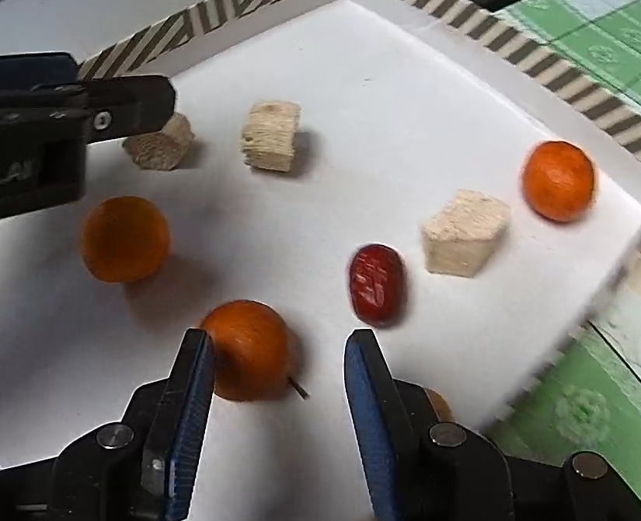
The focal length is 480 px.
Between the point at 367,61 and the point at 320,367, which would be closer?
the point at 320,367

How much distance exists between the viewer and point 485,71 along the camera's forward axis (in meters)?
0.218

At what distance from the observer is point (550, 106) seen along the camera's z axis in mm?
198

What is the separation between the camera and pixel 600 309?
163 mm

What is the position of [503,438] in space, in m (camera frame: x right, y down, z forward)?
(0.061, 0.059, 0.143)

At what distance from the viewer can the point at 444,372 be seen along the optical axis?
15.4 centimetres

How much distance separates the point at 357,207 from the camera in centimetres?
19.0

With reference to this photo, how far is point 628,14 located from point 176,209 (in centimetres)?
36.2

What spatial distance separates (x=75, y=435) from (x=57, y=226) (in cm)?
9.7

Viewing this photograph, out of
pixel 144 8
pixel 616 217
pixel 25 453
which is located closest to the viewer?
pixel 25 453

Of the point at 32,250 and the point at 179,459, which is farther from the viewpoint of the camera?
the point at 32,250

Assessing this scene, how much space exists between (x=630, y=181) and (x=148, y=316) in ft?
0.690

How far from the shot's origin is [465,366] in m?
0.155

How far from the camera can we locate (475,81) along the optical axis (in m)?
0.225

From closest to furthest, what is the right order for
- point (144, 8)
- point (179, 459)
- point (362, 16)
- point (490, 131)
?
point (179, 459) < point (490, 131) < point (362, 16) < point (144, 8)

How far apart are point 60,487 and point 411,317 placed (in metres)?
0.128

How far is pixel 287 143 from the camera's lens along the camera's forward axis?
7.11 inches

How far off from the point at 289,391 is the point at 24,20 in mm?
3042

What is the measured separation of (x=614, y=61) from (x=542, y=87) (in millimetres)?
113

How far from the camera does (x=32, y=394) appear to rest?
0.152 m

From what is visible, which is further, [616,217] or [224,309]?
[616,217]

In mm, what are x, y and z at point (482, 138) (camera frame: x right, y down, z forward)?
(75, -54, 205)

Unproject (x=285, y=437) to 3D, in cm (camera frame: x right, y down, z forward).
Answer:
(-1.0, 5.6, 14.5)
